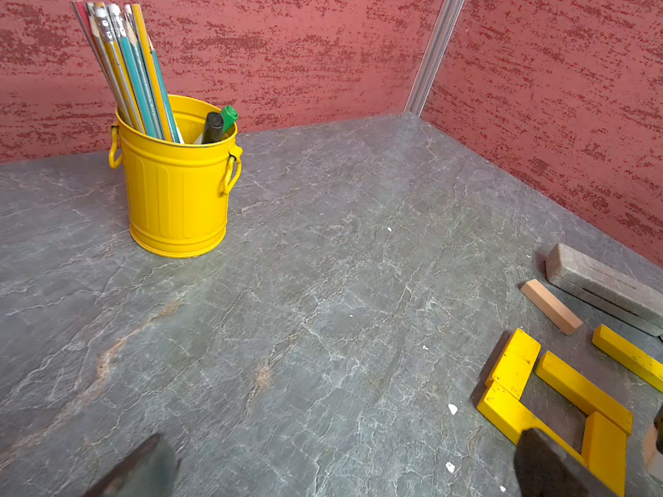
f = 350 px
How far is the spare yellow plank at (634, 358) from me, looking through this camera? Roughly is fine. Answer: Approximately 0.40m.
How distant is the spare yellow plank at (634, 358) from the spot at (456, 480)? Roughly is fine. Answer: Approximately 0.30m.
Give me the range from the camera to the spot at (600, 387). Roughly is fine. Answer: Approximately 0.38m.
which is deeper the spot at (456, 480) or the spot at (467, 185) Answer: The spot at (467, 185).
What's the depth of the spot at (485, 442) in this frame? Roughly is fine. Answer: Approximately 0.30m.
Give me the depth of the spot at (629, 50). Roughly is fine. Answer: Approximately 0.62m.
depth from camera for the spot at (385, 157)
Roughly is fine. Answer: Approximately 0.66m.
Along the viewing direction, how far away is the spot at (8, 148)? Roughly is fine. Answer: Approximately 0.40m.
